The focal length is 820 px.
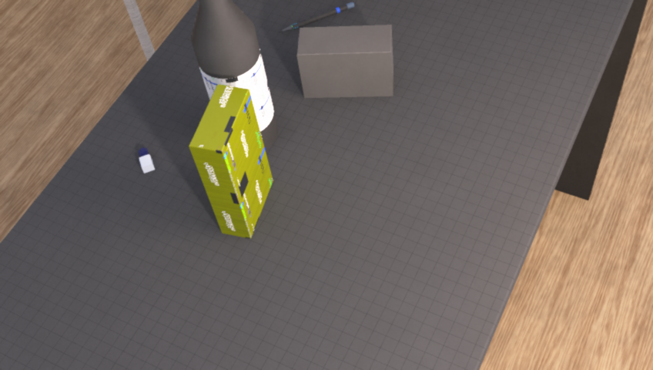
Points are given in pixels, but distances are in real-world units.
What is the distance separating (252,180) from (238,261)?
101 millimetres

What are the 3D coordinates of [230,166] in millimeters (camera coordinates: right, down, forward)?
(-105, -20, 902)

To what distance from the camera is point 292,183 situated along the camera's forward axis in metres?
1.057

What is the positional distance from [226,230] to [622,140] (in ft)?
4.098

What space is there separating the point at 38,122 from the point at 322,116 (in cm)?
128.3

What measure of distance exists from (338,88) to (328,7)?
18.3 centimetres

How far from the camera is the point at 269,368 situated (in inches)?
36.03

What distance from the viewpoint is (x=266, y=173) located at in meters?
1.031

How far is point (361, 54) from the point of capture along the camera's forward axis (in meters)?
1.061

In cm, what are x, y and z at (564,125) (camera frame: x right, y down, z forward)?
(31.0, -7.8, 106.8)

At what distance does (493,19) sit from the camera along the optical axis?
3.905 feet

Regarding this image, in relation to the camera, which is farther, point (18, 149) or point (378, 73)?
point (18, 149)

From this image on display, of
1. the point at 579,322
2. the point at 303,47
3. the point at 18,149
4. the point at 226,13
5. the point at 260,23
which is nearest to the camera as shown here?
the point at 226,13

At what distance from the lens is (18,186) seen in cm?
203.6

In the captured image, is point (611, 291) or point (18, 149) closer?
point (611, 291)

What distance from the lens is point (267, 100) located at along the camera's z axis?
104.1 cm

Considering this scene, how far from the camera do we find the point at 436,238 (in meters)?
0.990

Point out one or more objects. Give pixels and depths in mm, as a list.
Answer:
- box (346,61): 1073 mm
- plug (145,160): 1085 mm
